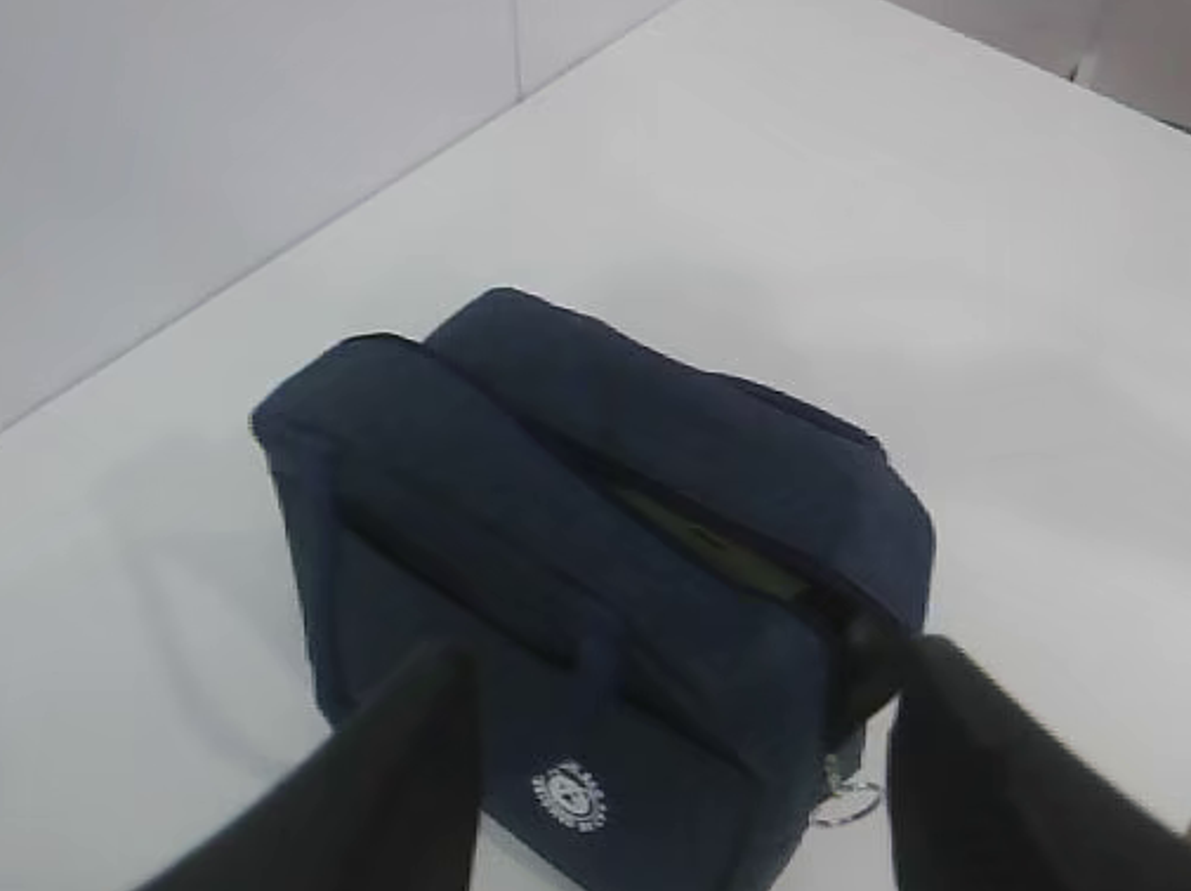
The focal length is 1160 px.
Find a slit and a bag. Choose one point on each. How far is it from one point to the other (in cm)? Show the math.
Slit: at (711, 538), depth ≈ 37.2 cm
Bag: at (590, 571), depth ≈ 34.9 cm
Gap across the image ≈ 3.8 cm
Depth gap = 37.2 − 34.9 = 2.3 cm
Distance = √(gap across the image² + depth gap²) = √(3.8² + 2.3²) = 4.4 cm
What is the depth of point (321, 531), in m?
0.402
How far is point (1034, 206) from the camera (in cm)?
76.4
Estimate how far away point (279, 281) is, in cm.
69.4
